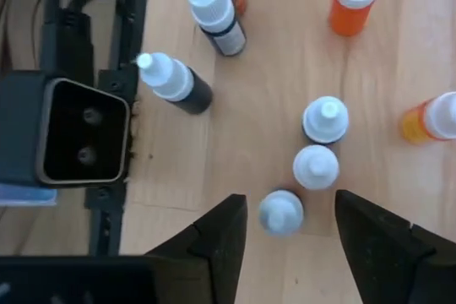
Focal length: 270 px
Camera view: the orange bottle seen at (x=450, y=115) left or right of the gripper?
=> right
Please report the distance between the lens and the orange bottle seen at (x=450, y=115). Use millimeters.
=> roughly 94 mm
